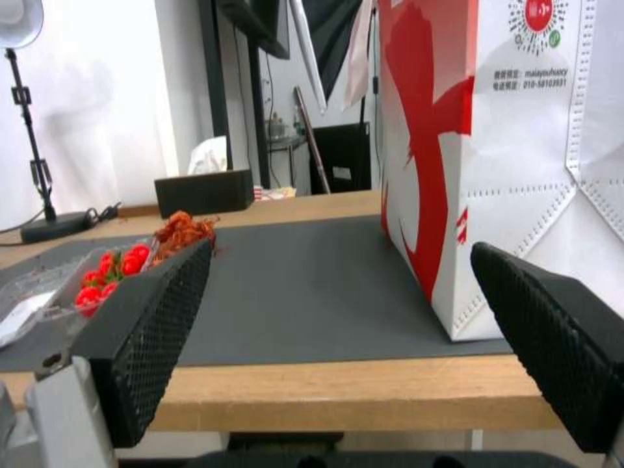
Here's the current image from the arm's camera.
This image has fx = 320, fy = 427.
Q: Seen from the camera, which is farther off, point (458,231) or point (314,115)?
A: point (314,115)
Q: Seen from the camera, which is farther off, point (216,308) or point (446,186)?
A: point (216,308)
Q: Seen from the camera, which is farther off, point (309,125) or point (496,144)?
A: point (309,125)
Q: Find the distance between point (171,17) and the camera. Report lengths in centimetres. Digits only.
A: 88.3
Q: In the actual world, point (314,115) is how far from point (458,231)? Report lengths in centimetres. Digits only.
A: 271.8
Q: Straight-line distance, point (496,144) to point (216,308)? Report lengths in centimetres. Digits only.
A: 30.9
